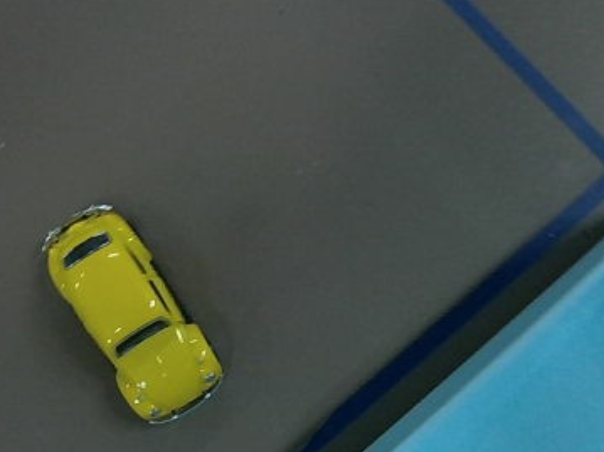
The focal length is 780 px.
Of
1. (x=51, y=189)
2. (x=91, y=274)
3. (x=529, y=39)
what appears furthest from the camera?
(x=529, y=39)

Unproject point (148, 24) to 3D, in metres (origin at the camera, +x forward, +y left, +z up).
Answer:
(0.396, 0.077, 0.102)

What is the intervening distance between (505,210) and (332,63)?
0.376 feet

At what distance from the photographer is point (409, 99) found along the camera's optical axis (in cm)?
39.8

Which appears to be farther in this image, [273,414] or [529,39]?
[529,39]

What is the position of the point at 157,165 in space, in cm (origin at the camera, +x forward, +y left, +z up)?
(38.4, 7.2, 3.0)

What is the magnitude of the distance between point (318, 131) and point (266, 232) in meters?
0.06

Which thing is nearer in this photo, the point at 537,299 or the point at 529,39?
the point at 537,299

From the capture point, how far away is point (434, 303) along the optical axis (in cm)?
38.3

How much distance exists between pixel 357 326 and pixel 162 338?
0.311 feet

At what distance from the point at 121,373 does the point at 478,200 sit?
19.3 centimetres

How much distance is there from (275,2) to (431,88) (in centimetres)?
9.1

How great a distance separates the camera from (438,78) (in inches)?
15.78

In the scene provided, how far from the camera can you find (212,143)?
0.39 metres

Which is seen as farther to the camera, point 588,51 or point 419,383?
point 588,51

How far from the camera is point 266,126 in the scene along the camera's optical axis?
15.39 inches

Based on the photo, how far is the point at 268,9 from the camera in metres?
0.40

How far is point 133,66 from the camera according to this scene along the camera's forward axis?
39.2 cm

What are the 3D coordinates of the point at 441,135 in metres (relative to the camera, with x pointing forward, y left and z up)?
(0.396, -0.070, 0.046)

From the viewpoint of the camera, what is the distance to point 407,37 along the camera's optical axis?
0.40m

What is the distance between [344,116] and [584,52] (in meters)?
0.13

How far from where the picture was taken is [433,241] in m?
0.39

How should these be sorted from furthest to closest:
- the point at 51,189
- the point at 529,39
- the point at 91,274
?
the point at 529,39 → the point at 51,189 → the point at 91,274
